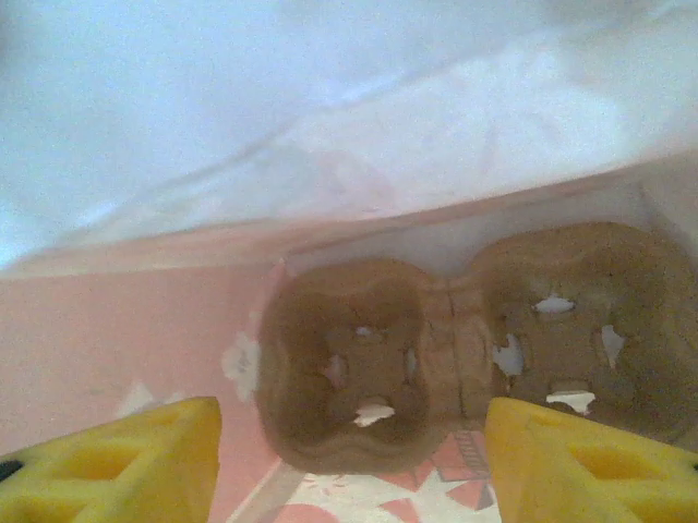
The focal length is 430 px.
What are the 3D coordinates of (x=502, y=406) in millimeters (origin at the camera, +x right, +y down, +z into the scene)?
(30, 30, 86)

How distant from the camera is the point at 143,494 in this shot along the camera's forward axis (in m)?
0.061

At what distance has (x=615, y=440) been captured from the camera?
7.1 cm

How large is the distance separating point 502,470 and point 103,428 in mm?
76

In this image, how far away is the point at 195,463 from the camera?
0.264 feet

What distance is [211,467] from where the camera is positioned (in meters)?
0.088

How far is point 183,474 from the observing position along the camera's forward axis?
0.075 metres

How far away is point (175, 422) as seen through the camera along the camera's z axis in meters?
0.078

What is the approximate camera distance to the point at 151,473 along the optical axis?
0.064 m

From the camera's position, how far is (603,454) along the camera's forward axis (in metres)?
0.071

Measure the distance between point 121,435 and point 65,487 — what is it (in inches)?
0.55

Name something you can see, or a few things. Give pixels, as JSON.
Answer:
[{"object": "pulp carrier", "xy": [360, 376]}]

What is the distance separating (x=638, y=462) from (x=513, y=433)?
0.065 feet

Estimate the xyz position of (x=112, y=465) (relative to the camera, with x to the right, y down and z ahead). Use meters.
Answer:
(-0.041, 0.035, 0.072)
